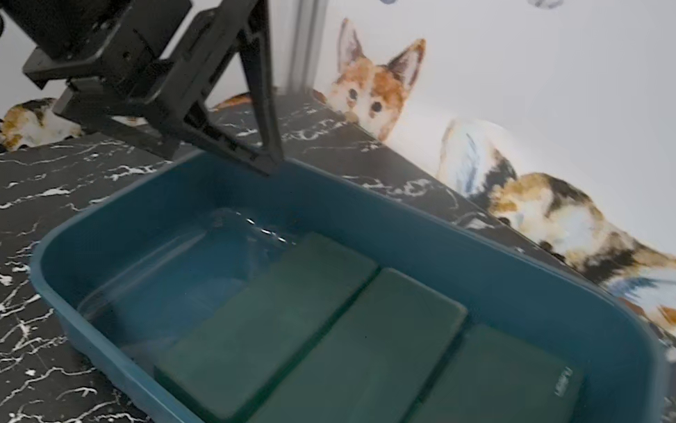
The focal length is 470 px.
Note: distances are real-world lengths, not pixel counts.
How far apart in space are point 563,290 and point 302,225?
190mm

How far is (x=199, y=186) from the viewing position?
41.5cm

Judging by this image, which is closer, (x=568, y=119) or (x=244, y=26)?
(x=244, y=26)

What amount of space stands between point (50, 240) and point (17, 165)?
0.264 metres

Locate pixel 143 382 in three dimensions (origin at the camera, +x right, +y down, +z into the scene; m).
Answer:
(-0.098, 0.082, 0.218)

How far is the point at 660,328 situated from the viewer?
0.464 m

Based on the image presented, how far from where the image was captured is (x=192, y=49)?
181mm

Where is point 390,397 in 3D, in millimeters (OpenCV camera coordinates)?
(31, 106, 295)

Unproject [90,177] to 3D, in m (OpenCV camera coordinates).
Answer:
(-0.274, -0.040, 0.484)

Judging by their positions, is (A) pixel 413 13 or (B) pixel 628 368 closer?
(B) pixel 628 368

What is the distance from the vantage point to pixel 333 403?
28.0 cm

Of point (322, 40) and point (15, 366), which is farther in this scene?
point (322, 40)

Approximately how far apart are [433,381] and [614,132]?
11.78 inches

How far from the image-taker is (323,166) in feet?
1.919

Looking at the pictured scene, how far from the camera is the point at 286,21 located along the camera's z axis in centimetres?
73.8

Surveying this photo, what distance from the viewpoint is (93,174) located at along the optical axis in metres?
0.492

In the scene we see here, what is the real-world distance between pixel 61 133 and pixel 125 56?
50.6cm

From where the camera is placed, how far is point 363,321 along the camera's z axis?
342mm

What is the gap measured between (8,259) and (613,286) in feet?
1.835

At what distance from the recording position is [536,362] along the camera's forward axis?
1.135ft

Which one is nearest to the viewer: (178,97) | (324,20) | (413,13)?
(178,97)

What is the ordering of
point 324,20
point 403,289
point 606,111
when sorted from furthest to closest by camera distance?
point 324,20 > point 606,111 > point 403,289

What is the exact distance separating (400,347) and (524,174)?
30.6cm
